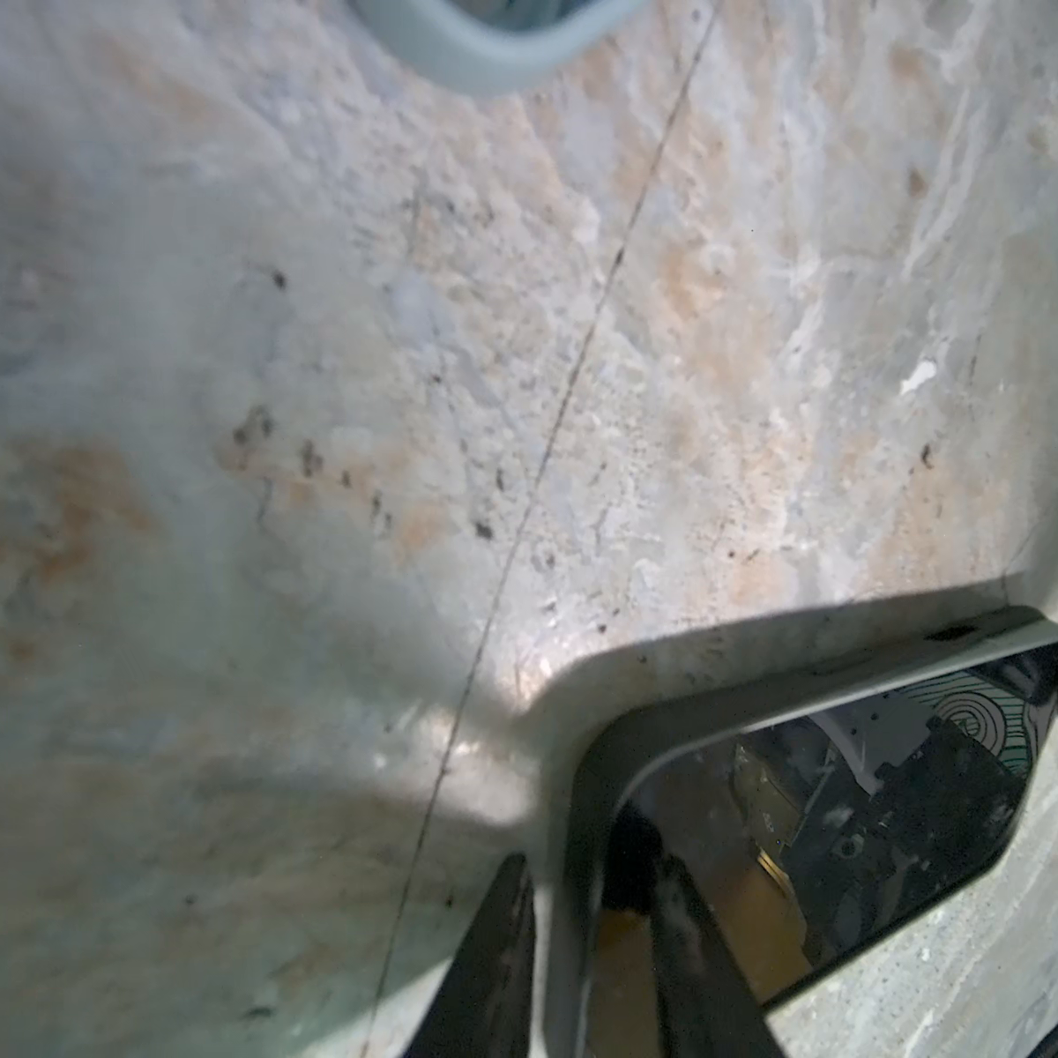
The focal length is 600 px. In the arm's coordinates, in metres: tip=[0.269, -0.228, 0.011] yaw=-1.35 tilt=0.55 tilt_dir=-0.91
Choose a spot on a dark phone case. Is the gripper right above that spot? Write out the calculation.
Dark phone case: pixel (582, 779)
Spot straight below the gripper: (582, 889)
Offset right in the image ≈ 0.002 m
Offset up in the image ≈ 0.016 m
Image right, in the arm's axes = (cos(yaw), sin(yaw)) = (cos(-1.35), sin(-1.35)) = (0.219, -0.976)
Image up, in the arm's axes = (-sin(yaw), cos(yaw)) = (0.976, 0.219)
Move = offset right × image right + offset up × image up = 0.002 × (0.219, -0.976) + 0.016 × (0.976, 0.219) = (0.016, 0.002) m
New position = tip + move = (0.269, -0.228) + (0.016, 0.002) = (0.285, -0.226) m
Distance to move = √(0.016² + 0.002²) = 0.016 m
Lined up (within 0.02 m)? 0.016 < 0.02, so yes
